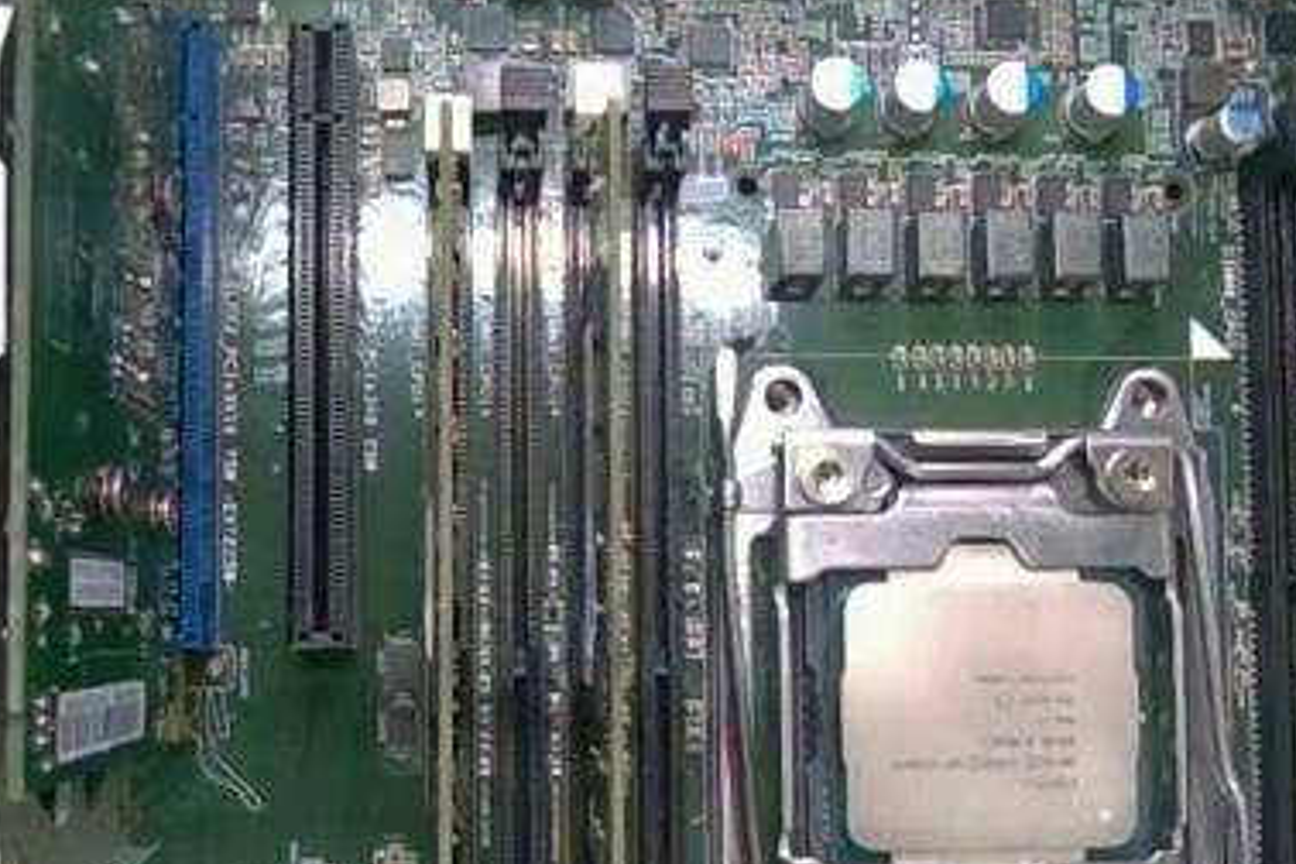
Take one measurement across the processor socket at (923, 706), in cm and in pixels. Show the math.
True size ≈ 7.7 cm
Edges: (710, 712), (1221, 698)
Size in pixels = sqrt((1221 - 710)^2 + (712 - 698)^2) = 511 px
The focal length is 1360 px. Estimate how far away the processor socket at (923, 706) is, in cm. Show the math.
Distance from the camera = focal length * true size / size in pixels = 1360 * 7.7 / 511 = 20.5 cm
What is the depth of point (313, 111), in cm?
19.7
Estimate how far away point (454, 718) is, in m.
0.192
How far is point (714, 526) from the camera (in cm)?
20.0
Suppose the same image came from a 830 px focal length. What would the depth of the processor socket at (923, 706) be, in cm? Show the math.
Distance from the camera = focal length * true size / size in pixels = 830 * 7.7 / 511 = 12.5 cm
